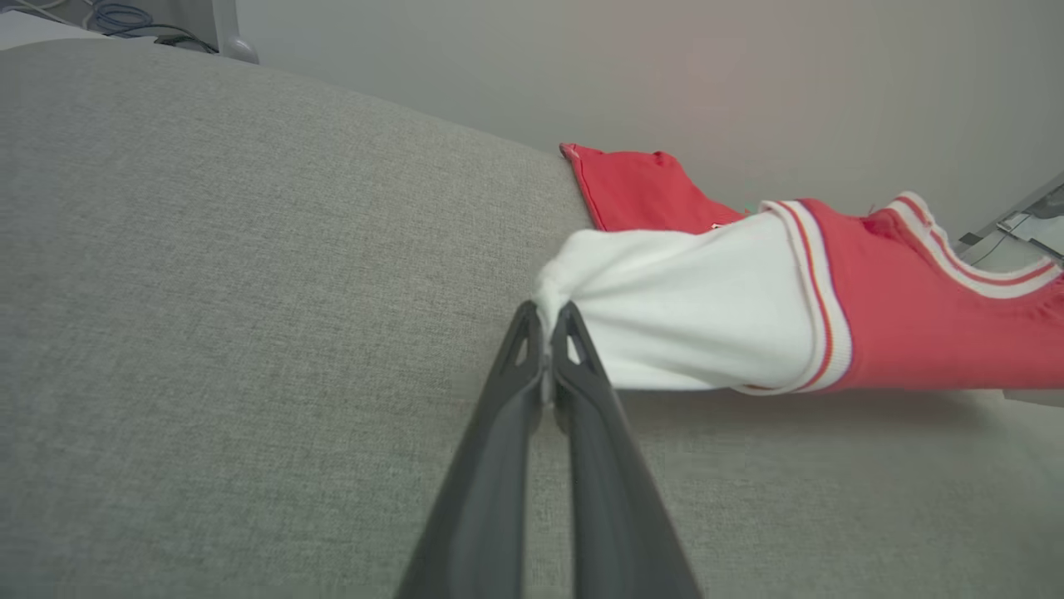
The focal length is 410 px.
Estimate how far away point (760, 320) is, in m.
0.131
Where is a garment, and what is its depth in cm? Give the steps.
Position in the image: (810, 298)
Opposite edges: (797, 200), (801, 391)
Apparent size = √((801 − 797)² + (391 − 200)²) = 191 px
Actual size ≈ 7.3 cm
Distance = focal length × actual size ÷ apparent size = 410 × 7.3 ÷ 191 = 15.7 cm
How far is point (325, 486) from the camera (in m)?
0.137
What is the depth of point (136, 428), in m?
0.128
